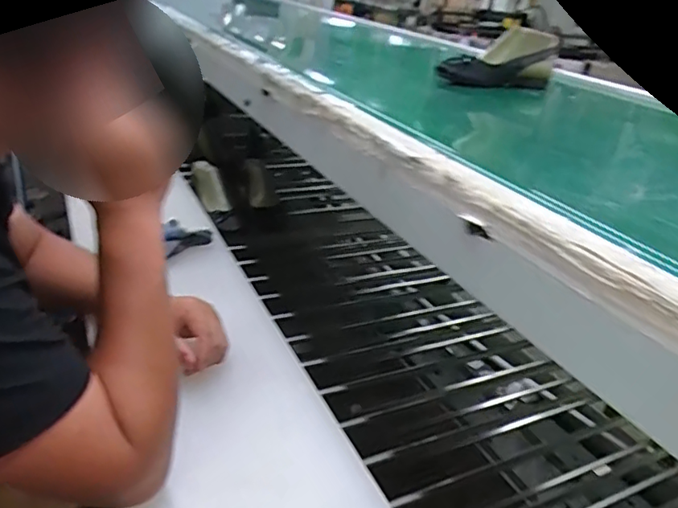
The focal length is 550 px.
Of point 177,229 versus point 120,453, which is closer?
point 120,453

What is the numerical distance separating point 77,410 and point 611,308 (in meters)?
0.39

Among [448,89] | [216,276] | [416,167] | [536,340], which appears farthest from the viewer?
[448,89]

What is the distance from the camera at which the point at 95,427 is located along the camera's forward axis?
0.45 m

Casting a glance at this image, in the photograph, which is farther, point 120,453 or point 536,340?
point 536,340

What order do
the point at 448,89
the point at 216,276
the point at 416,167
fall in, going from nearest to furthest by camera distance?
1. the point at 416,167
2. the point at 216,276
3. the point at 448,89

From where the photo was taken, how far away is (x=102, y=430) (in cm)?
45.7

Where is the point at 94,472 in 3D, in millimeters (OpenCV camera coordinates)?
(-202, 181, 458)

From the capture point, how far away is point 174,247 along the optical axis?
96.7 centimetres

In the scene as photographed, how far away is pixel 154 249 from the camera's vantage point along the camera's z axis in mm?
529

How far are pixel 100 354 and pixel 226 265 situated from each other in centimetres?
50.5

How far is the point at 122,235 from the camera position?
0.51 m

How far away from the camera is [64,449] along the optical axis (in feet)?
1.41

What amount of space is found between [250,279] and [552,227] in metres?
0.71

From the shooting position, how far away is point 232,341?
73.9cm

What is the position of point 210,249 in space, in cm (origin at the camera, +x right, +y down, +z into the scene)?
(-23.5, -0.8, 101.3)

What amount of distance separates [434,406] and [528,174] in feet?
2.23

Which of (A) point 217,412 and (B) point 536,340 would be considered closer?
(A) point 217,412

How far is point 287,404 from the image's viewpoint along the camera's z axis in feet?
1.98

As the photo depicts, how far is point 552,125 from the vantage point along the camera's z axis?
1.20 m

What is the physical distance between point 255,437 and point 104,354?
0.18m

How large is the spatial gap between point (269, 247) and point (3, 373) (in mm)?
807

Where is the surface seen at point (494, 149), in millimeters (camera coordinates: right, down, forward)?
(330, -223, 1178)
